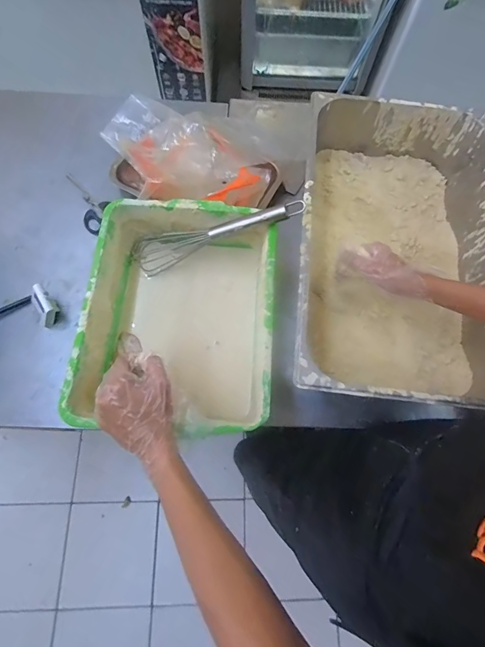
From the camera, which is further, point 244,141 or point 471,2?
point 471,2

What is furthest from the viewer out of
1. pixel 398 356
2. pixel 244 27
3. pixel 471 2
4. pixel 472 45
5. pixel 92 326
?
pixel 244 27

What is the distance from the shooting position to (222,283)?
599mm

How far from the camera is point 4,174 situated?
690 mm

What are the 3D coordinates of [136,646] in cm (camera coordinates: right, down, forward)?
(-36.1, 110.7, 134.3)

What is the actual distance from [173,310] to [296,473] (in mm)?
333

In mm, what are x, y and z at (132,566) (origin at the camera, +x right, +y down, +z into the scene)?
(-348, 766, 1219)

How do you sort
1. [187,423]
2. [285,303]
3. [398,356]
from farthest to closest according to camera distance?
[285,303] > [398,356] > [187,423]

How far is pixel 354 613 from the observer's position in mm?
417

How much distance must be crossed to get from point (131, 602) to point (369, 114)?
1.476 m

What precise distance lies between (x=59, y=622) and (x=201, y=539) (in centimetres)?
131.0

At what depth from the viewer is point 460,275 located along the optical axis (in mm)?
609

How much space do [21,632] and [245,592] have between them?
4.567ft

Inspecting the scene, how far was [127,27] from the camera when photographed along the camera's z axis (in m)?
1.074

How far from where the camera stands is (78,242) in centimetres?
66.5

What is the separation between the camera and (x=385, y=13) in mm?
1148

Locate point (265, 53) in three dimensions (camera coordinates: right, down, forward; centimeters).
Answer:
(9.2, -105.1, 130.1)

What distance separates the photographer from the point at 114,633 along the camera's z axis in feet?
4.350

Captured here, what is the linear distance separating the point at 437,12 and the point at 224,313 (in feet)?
3.965

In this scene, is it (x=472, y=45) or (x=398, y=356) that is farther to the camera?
(x=472, y=45)

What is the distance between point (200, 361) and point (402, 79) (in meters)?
1.318

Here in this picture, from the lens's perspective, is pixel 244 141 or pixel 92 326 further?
pixel 244 141

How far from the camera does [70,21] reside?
1.055 m
